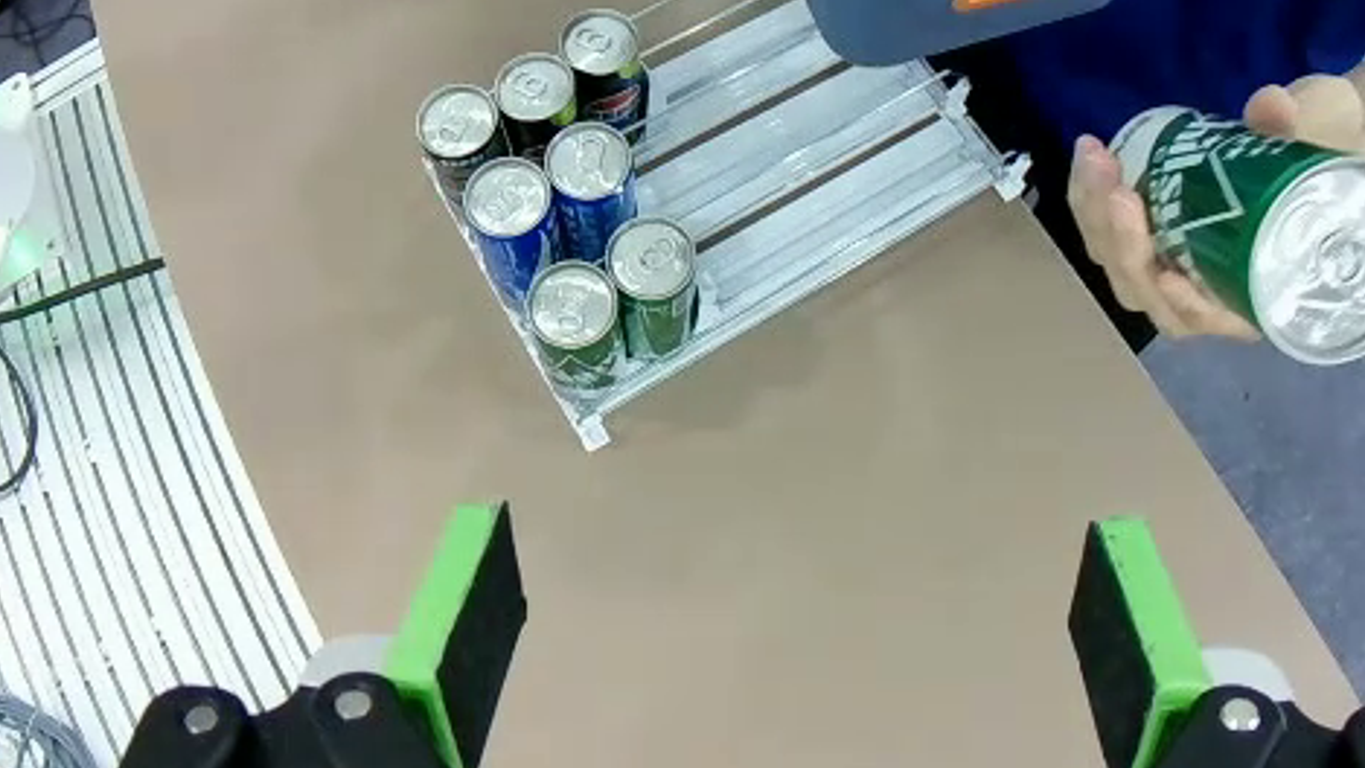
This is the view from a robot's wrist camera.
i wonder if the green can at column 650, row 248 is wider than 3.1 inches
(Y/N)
N.
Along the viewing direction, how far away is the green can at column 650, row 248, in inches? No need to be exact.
The estimated depth of the green can at column 650, row 248 from the camera is 23 inches.
